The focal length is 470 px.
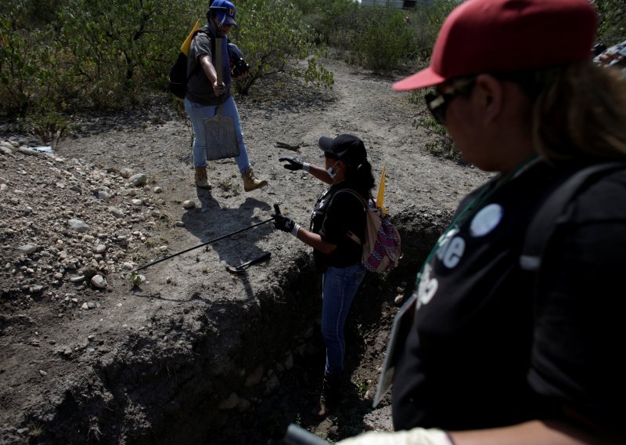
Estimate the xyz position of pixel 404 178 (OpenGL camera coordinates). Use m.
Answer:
(1.00, 0.48, -5.09)

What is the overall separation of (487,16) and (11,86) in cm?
631

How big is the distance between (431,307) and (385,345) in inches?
127

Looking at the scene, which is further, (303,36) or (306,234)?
(303,36)

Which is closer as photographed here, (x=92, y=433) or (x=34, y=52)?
(x=92, y=433)

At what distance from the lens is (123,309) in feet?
10.1

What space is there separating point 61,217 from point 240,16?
583cm

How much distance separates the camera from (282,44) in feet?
26.6

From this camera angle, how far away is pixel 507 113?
0.91 m

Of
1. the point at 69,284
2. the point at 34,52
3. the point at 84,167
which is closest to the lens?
the point at 69,284

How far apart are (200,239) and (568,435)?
342cm

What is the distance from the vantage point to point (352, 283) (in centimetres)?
288

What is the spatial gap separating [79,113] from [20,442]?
15.9 ft

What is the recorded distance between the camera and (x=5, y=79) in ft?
17.7

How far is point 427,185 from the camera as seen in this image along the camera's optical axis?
497 centimetres

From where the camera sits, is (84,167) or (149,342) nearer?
(149,342)

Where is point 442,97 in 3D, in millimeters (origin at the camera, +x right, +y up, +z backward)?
(288, 278, -1037)

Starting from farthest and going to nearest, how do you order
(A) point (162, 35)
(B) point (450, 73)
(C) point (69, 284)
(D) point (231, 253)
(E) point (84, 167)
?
(A) point (162, 35) → (E) point (84, 167) → (D) point (231, 253) → (C) point (69, 284) → (B) point (450, 73)

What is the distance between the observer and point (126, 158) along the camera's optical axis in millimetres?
5035

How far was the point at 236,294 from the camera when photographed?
10.9 ft

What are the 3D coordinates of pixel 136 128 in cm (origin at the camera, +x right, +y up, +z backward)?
(-225, 120, -593)

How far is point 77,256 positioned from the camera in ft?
10.8

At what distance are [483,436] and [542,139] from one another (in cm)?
52
